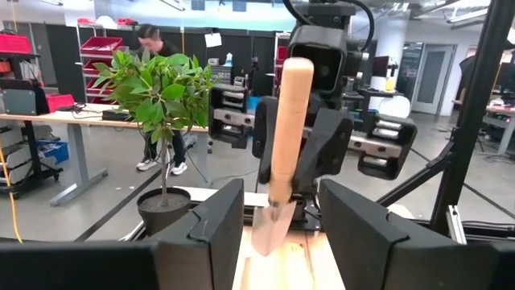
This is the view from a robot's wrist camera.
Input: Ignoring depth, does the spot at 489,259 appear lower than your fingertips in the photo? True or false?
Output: true
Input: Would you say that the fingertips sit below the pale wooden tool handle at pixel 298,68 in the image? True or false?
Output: true
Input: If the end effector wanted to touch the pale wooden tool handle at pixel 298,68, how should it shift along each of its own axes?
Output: 1.0 cm right, 4.8 cm up, 4.4 cm forward
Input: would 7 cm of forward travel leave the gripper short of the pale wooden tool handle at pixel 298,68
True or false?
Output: false
